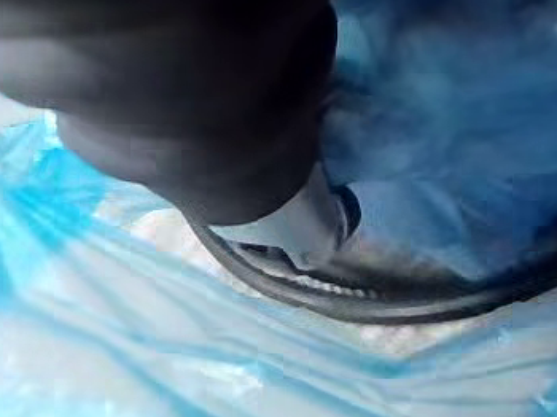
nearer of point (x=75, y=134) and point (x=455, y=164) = Point (x=75, y=134).
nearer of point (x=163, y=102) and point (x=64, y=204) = Point (x=163, y=102).
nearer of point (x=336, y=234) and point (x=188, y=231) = Point (x=336, y=234).
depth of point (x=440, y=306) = 12.3 cm.
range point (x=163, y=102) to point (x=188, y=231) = 11.1 cm.
